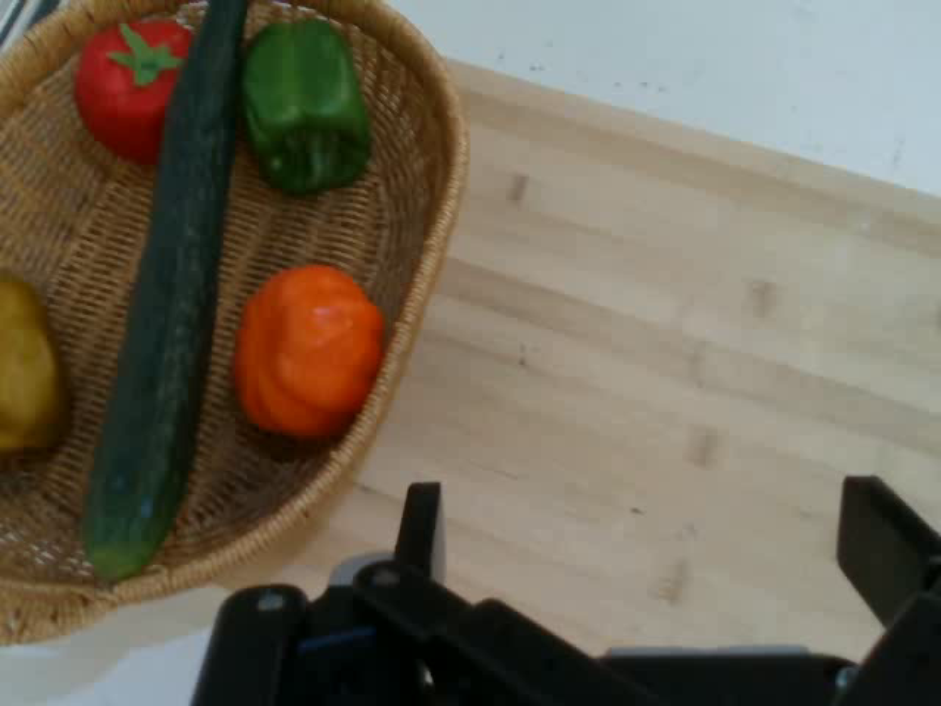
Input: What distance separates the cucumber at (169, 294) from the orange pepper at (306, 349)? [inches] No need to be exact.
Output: They're about 3 in apart.
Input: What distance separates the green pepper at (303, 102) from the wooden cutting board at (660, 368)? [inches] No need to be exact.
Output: They're about 9 in apart.
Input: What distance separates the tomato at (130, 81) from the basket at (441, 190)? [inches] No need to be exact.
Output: They're about 7 in apart.
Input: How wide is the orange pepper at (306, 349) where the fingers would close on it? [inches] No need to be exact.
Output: Something like 3 in.
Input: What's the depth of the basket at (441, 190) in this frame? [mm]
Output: Estimated at 460 mm.
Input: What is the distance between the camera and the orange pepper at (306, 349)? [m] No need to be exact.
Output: It's 0.40 m away.
